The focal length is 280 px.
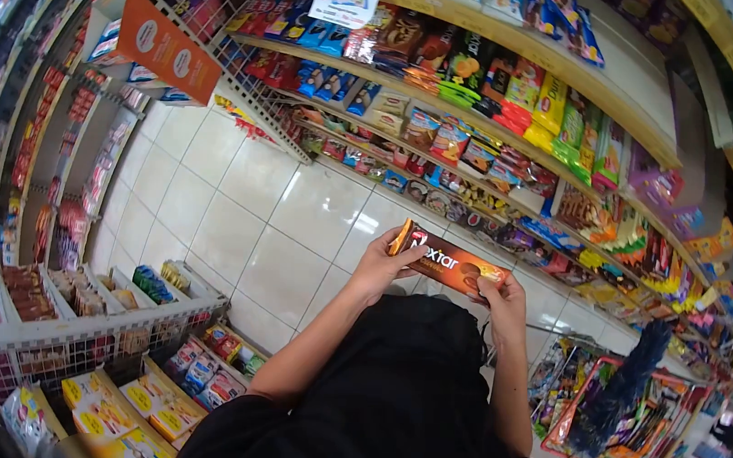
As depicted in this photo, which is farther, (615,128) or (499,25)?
(615,128)

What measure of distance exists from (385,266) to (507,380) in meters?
0.252

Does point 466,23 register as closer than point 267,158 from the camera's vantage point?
Yes

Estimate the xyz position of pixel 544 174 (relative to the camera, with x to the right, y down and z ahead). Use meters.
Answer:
(0.464, -0.137, 0.617)

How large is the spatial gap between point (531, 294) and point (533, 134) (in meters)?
1.072

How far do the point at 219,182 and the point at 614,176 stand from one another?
5.354 feet

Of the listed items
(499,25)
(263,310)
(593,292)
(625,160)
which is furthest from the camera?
(263,310)

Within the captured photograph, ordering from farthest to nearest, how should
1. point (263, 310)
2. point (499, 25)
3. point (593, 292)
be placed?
point (263, 310) → point (593, 292) → point (499, 25)

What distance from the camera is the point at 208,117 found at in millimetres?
1434

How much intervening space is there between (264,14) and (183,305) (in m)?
1.130

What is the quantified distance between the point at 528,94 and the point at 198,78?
2.013ft

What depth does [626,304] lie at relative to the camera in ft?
2.616

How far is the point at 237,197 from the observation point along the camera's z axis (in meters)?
1.371

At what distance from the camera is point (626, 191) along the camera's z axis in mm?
316

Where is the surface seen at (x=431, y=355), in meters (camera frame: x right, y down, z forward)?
(0.098, 0.196, 0.394)

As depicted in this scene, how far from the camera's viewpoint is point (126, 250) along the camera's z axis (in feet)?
4.547

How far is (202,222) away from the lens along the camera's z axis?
137.2 centimetres

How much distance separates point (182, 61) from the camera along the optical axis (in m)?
0.375

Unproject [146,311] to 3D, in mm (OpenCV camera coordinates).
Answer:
(-814, 314, 772)

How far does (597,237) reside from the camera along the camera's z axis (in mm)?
498

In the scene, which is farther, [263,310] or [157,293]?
[263,310]

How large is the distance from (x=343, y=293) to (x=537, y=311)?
1236 mm

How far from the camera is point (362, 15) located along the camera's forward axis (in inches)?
10.81
